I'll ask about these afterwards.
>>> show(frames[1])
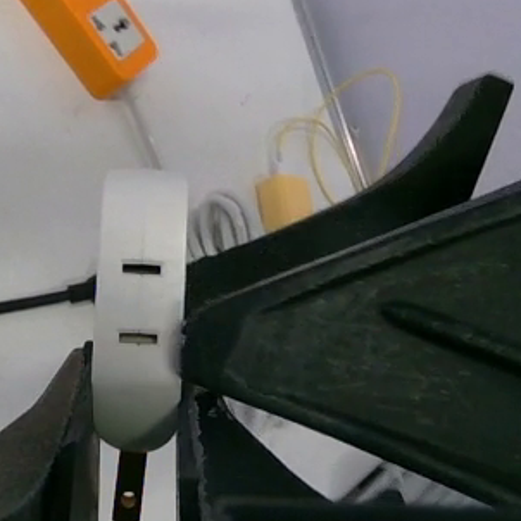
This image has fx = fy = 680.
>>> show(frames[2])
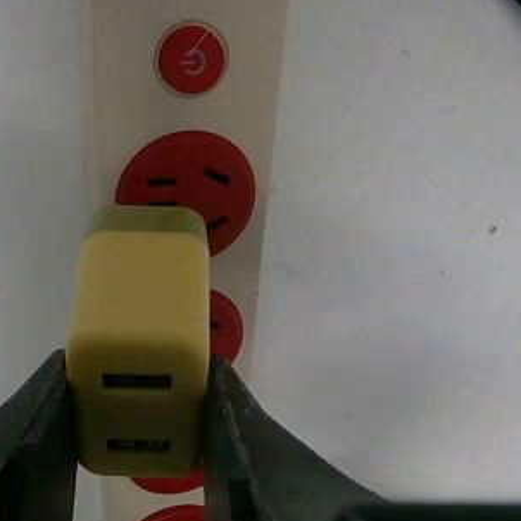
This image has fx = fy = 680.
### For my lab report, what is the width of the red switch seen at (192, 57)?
1.6 centimeters.

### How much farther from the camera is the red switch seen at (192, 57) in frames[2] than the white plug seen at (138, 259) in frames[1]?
3.3 centimeters.

